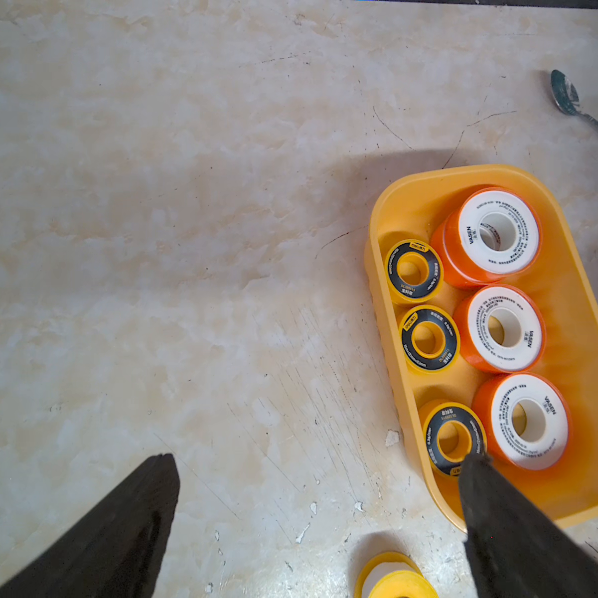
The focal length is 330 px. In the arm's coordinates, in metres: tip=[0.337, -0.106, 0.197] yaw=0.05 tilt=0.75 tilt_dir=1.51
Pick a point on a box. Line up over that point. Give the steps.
Box: at (594, 330)
Spot straight below the gripper: (287, 422)
Offset right in the image ~ 0.225 m
Offset up in the image ~ 0.062 m
Image right, in the arm's axes = (cos(yaw), sin(yaw)) = (cos(0.05), sin(0.05)) = (0.999, 0.050)
Image up, in the arm's axes = (-sin(yaw), cos(yaw)) = (-0.050, 0.999)
Move = offset right * image right + offset up * image up = 0.225 * (0.999, 0.050) + 0.062 * (-0.050, 0.999) = (0.222, 0.073) m
New position = tip + move = (0.337, -0.106) + (0.222, 0.073) = (0.559, -0.033) m
Length of the move = sqrt(0.222**2 + 0.073**2) = 0.234 m
Lined up before the move (within 0.02 m)? 0.234 >= 0.02, so no
